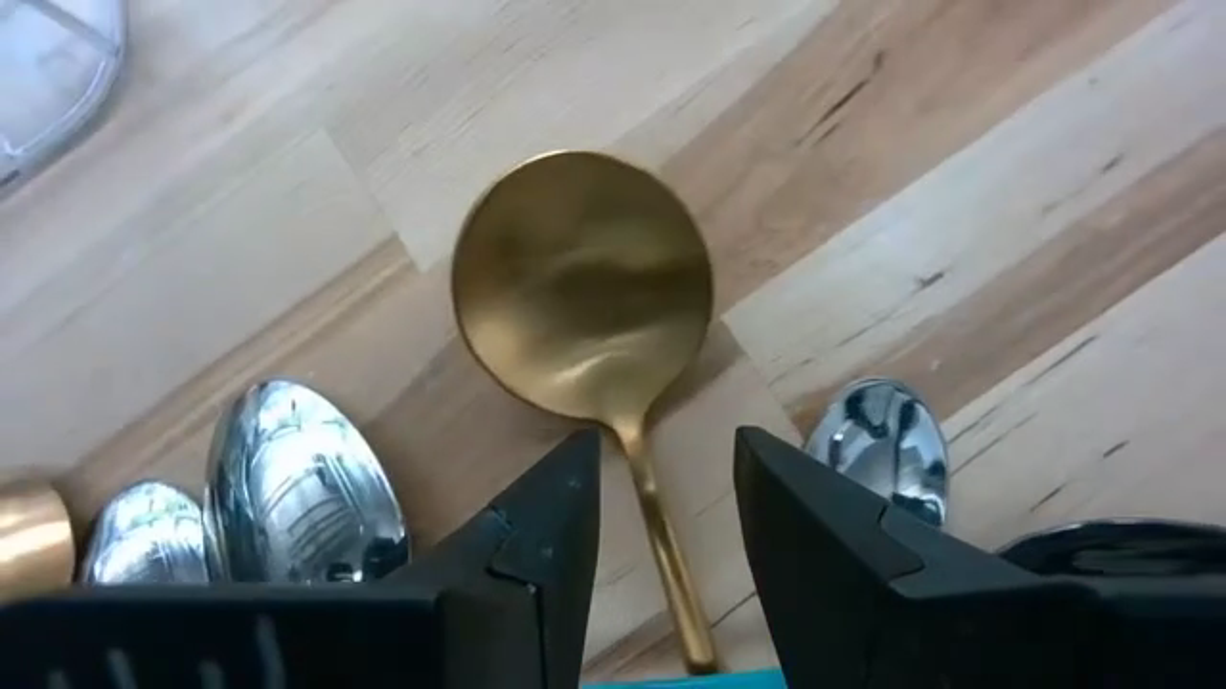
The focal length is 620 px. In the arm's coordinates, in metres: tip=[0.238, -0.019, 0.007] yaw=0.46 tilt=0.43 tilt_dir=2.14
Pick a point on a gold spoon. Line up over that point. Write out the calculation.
Gold spoon: at (585, 288)
Going straight down, the gripper lands at: (669, 446)
Offset right in the image ≈ -0.017 m
Offset up in the image ≈ 0.032 m
Image right, in the arm's axes = (cos(yaw), sin(yaw)) = (cos(0.46), sin(0.46)) = (0.896, 0.444)
Image up, in the arm's axes = (-sin(yaw), cos(yaw)) = (-0.444, 0.896)
Move = offset right × image right + offset up × image up = -0.017 × (0.896, 0.444) + 0.032 × (-0.444, 0.896) = (-0.029, 0.021) m
Target = tip + move = (0.238, -0.019) + (-0.029, 0.021) = (0.209, 0.002) m
Distance to move = √((-0.029)² + 0.021²) = 0.036 m
Lined up to begin with (within 0.02 m)? 0.036 ≥ 0.02, so no
